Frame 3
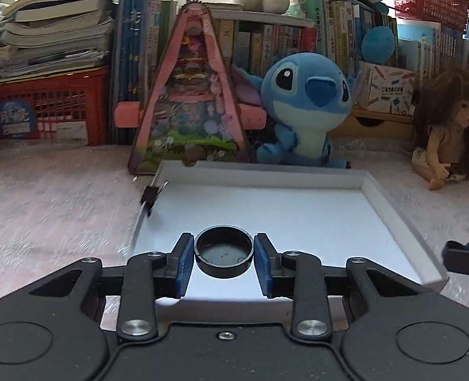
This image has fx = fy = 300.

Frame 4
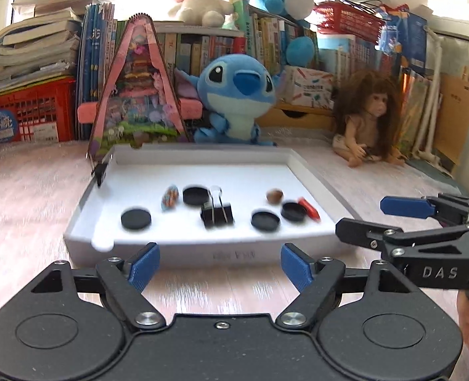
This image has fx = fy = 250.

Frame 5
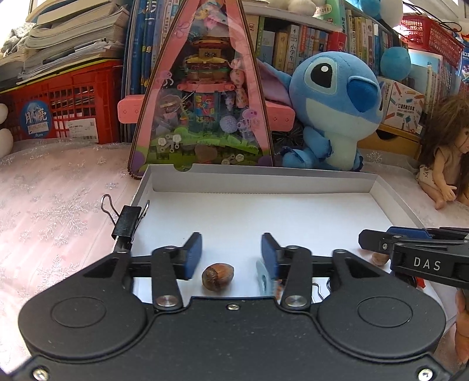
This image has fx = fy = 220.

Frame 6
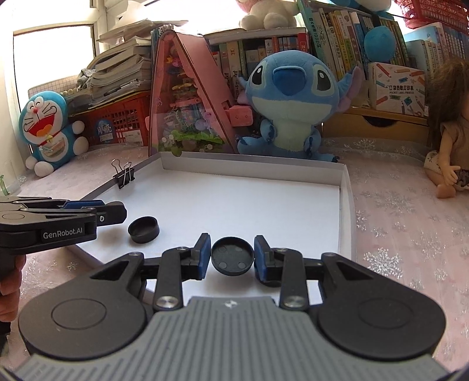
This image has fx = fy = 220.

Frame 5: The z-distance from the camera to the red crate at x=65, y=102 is 0.271m.
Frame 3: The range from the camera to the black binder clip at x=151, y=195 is 0.320m.
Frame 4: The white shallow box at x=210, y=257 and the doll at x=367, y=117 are 0.526m apart.
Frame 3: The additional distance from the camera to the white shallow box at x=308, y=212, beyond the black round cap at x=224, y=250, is 0.220m.
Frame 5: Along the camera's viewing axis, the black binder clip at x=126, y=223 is 0.145m out.
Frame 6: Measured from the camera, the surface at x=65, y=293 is 0.048m away.
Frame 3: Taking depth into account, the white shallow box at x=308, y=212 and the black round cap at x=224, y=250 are 0.241m apart.
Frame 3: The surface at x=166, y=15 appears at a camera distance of 0.429m.
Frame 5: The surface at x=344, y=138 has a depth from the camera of 0.256m.
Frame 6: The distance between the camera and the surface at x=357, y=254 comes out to 0.169m.
